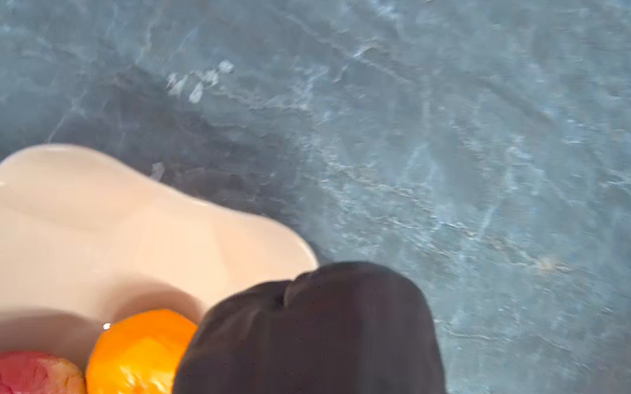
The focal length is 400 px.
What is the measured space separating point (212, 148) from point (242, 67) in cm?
4.6

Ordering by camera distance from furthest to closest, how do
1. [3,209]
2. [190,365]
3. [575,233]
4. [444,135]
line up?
[575,233], [444,135], [3,209], [190,365]

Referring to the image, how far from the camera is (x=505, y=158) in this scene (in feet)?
0.910

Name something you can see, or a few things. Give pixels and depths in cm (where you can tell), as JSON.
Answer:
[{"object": "dark maroon ball", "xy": [306, 337]}, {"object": "peach bowl", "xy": [10, 228], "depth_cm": 16.1}]

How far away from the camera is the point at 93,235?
0.180m

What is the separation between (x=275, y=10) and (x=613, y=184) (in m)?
0.276

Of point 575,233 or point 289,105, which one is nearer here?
point 289,105

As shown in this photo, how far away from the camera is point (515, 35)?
271 millimetres

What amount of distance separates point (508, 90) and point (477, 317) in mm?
149

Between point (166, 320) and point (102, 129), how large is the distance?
0.099m

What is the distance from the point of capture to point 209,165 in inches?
8.83

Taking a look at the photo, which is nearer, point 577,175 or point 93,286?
point 93,286

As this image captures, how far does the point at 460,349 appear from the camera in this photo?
28.2 cm

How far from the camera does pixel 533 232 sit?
28.9cm

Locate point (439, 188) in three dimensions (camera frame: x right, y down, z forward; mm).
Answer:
(82, -5, 265)

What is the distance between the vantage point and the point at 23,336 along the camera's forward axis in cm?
19.0

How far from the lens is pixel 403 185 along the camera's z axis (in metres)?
0.258

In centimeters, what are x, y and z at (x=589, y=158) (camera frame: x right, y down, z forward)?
(20.2, -2.7, 29.8)
